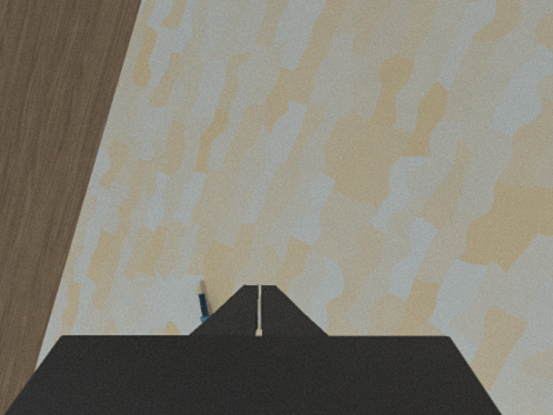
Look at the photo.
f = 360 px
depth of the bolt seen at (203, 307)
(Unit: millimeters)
403 millimeters.
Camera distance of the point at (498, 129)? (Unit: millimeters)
299 millimeters.
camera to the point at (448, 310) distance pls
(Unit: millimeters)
316 millimeters.
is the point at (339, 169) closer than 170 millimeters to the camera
No.
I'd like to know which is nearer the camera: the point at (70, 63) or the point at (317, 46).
The point at (317, 46).
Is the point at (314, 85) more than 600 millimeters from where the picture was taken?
No.
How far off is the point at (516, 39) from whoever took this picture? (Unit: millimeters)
292 millimeters.
